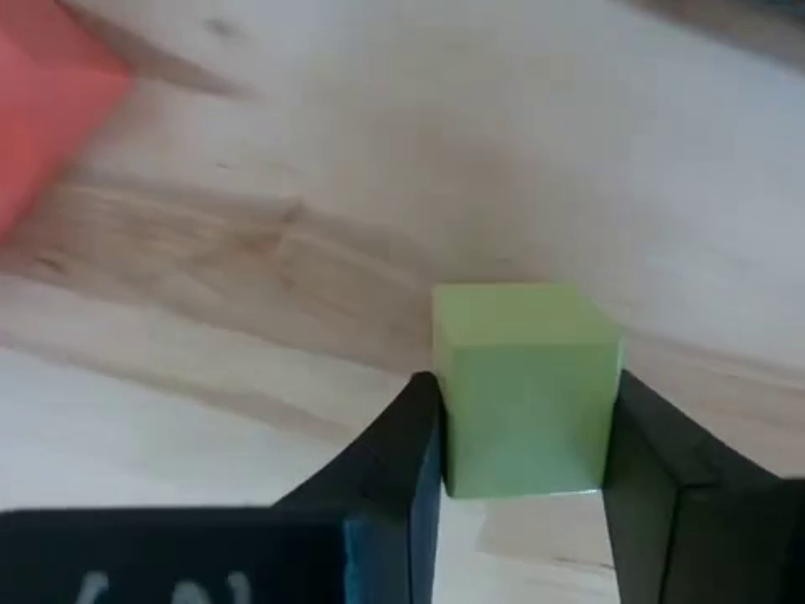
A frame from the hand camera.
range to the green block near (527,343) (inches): 3.3
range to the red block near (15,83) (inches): 3.8
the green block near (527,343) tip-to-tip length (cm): 4.1
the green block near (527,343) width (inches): 1.1
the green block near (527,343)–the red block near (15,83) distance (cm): 10.1
